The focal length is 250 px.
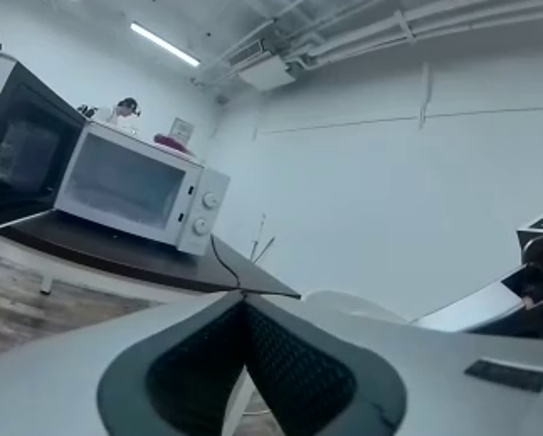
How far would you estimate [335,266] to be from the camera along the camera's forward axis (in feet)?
7.217

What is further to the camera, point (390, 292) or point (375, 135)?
point (375, 135)

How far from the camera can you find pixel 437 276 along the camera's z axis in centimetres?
159.9

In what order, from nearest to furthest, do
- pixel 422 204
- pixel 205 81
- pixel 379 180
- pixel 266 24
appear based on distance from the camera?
pixel 422 204 < pixel 379 180 < pixel 266 24 < pixel 205 81

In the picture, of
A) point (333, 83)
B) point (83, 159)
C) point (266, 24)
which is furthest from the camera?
point (333, 83)

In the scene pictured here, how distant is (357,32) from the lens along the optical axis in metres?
2.033

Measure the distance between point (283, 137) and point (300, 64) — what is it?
996 millimetres

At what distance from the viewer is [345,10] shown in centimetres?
216.0

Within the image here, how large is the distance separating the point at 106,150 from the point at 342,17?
288.2 cm

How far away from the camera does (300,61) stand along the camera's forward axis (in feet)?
8.778

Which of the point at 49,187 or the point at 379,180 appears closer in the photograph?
the point at 49,187

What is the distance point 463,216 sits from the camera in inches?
61.63

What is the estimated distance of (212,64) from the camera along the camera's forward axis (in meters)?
3.704

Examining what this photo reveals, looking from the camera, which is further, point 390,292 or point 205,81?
point 205,81

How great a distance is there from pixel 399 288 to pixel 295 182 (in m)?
1.557

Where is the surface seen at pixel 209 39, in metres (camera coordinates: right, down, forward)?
(-1.008, -2.897, 3.424)

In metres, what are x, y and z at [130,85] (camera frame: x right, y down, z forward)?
(-2.515, -2.283, 3.687)

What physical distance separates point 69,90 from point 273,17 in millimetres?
3470

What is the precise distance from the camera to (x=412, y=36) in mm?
1667

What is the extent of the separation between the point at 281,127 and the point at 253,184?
2.904ft

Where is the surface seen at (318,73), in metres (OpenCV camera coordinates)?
(0.675, -1.947, 3.077)

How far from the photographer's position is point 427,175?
71.39 inches

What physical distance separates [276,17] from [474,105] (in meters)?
2.265
